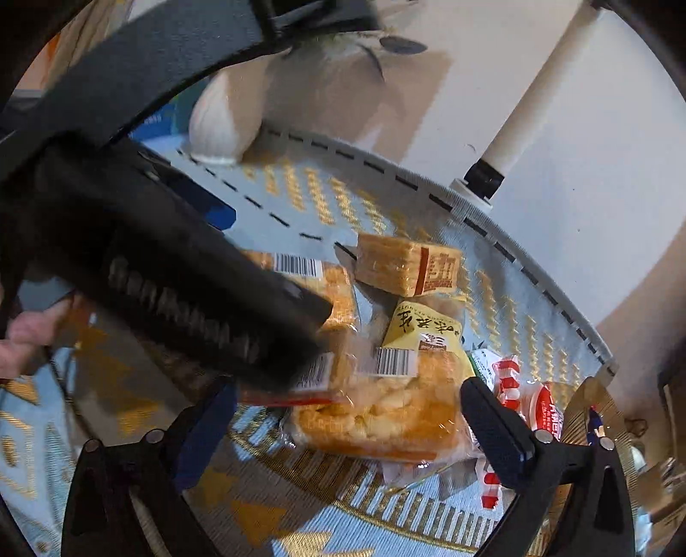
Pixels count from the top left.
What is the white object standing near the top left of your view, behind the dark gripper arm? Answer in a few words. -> A white vase
Can you estimate how far the spot at pixel (x=503, y=418) is from the white ribbed ceramic vase at (x=219, y=129)? -> 34 cm
What is the depth value of the black collar at (x=484, y=179)? -> 19 cm
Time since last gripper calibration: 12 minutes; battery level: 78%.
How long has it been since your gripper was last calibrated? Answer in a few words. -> 12 minutes
Give me the depth of the point at (x=439, y=271). -> 18 cm
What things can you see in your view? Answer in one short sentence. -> I can see wrapped snacks, a patterned cloth, a white vase, a pale pole, part of a hand and dark gripper parts.
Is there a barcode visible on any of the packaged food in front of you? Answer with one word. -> Yes
Any idea how far the barcode sticker at (x=396, y=362) is from the point at (x=439, y=271)? -> 9 cm
